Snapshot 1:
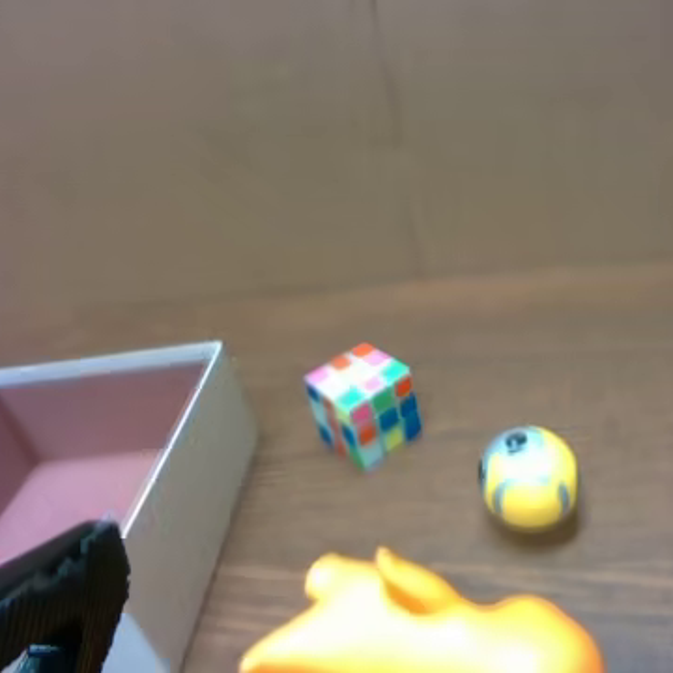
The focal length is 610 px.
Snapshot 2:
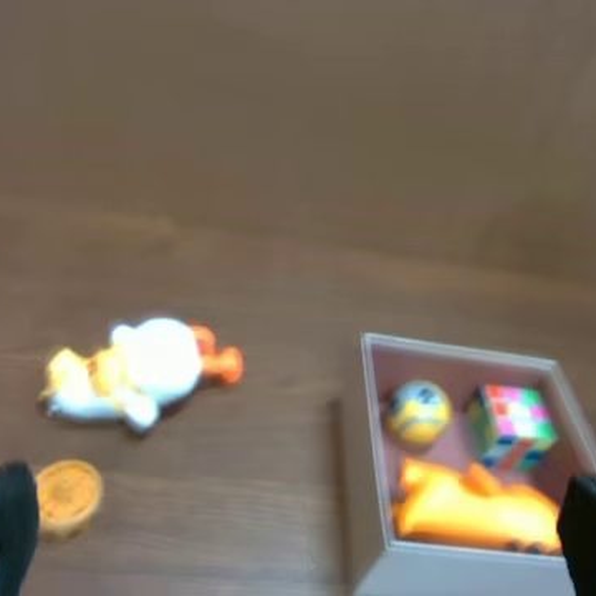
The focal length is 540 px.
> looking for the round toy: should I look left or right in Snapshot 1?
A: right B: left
A
